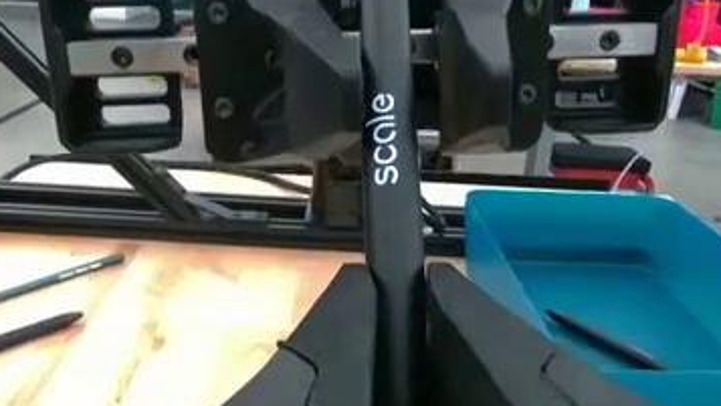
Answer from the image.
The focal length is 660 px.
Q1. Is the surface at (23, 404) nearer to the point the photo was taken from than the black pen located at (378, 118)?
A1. no

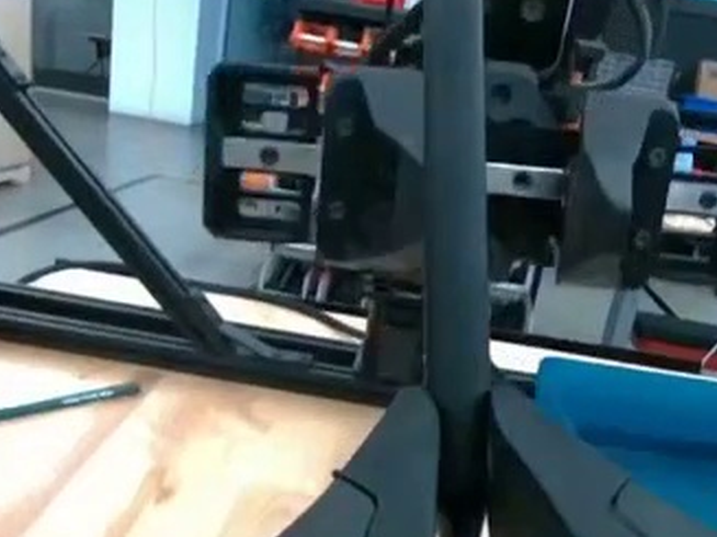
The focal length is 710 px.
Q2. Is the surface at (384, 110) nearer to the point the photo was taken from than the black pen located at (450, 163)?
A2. no

